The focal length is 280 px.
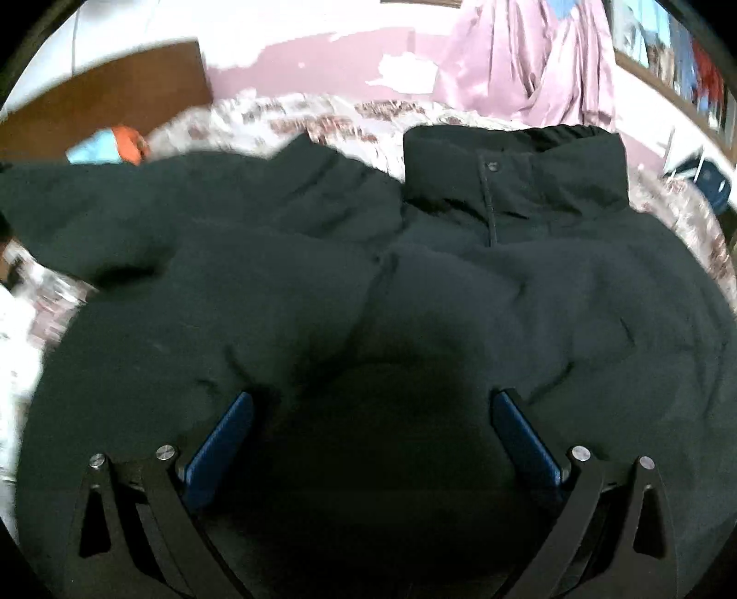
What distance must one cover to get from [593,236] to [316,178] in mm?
247

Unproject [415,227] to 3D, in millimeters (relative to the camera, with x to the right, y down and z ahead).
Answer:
(38, -69, 223)

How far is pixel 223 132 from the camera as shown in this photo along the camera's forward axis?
2.341 feet

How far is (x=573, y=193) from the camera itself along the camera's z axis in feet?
0.64

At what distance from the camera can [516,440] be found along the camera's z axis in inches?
3.41

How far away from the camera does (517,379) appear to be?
4.70 inches

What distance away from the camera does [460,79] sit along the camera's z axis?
71.0cm

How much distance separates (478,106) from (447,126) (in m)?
0.77

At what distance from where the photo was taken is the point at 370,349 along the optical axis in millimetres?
130

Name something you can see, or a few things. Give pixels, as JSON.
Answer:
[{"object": "pink curtain", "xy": [529, 60]}, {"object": "brown board", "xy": [106, 115]}, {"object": "black jacket", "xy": [460, 300]}]

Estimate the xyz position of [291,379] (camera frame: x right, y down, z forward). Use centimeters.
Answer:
(-3.4, 3.0, 12.0)

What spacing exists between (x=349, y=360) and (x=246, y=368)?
4.8 centimetres

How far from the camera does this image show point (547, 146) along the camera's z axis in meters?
0.22

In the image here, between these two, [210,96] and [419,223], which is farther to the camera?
[210,96]

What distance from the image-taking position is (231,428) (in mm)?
87

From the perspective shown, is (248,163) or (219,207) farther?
(248,163)

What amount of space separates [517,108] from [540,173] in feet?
2.78

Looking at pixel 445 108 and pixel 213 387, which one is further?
pixel 445 108
